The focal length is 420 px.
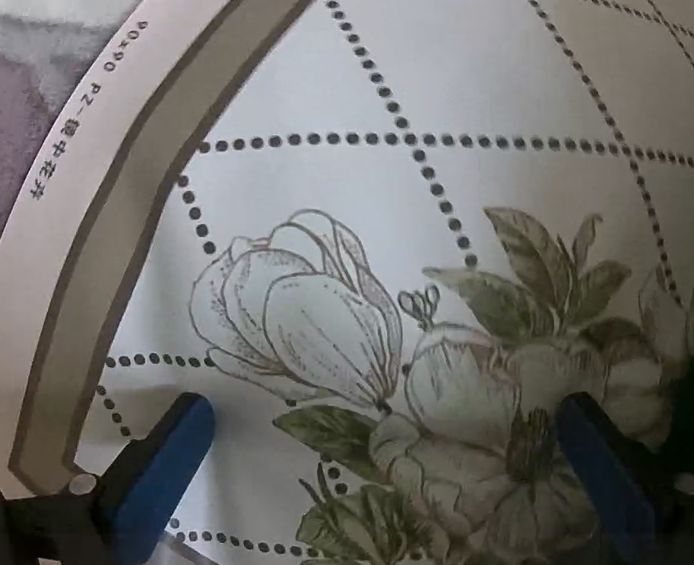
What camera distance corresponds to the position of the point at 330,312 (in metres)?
0.102

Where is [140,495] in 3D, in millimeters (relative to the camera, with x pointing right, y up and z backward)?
(-40, -41, -65)

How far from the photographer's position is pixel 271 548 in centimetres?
10.2

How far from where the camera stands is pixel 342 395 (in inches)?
3.99

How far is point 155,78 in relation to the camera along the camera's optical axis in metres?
0.105

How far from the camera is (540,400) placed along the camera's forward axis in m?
0.098

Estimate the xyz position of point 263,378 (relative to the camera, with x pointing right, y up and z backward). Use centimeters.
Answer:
(-2.1, -2.4, -10.2)

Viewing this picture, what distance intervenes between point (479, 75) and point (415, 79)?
18 millimetres

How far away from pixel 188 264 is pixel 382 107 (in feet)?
0.213

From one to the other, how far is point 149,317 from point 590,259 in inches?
4.71

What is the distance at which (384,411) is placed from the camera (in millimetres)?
101

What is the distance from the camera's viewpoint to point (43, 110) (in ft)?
0.350

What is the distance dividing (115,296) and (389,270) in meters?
0.076

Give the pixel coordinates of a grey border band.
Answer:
[161, 189]

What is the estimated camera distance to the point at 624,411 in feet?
0.318
